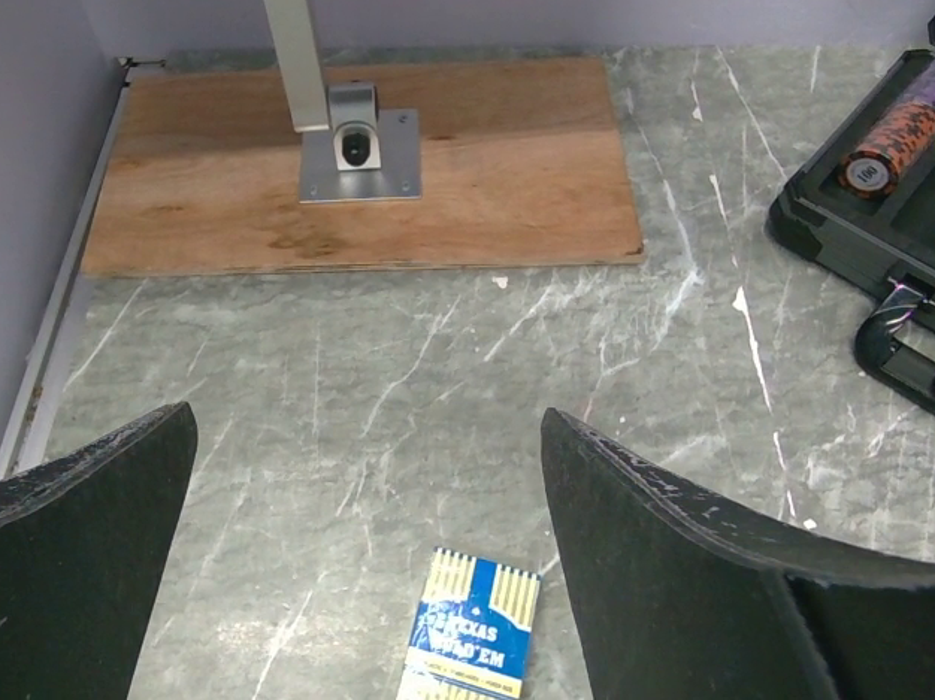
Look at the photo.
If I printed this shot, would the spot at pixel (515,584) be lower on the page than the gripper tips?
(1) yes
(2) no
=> (1) yes
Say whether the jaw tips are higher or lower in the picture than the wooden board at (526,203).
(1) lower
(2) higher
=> (1) lower
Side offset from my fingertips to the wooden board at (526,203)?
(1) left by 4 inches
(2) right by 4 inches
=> (2) right by 4 inches
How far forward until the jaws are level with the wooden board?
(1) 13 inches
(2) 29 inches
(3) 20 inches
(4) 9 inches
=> (1) 13 inches
